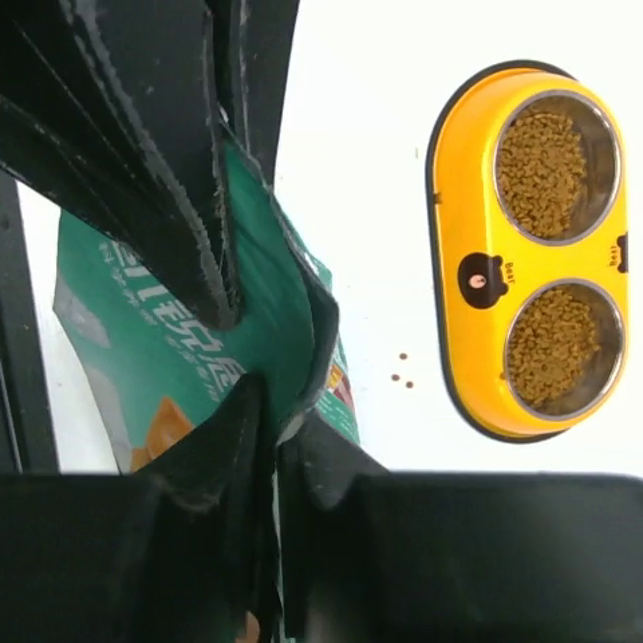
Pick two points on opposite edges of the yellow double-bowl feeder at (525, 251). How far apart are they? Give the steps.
Physical span ≈ 18.8 cm
Edge pixels: (433, 256), (627, 246)
Span in the image = √((627 − 433)² + (256 − 246)²) = 194 px
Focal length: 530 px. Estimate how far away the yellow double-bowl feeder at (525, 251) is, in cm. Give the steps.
Depth = focal length × physical span ÷ span in the image = 530 × 18.8 ÷ 194 = 51.4 cm
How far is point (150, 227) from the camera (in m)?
0.105
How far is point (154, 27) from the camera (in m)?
0.073
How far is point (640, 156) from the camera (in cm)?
54.9
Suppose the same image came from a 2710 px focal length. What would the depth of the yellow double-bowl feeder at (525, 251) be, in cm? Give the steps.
Depth = focal length × physical span ÷ span in the image = 2710 × 18.8 ÷ 194 = 262.6 cm
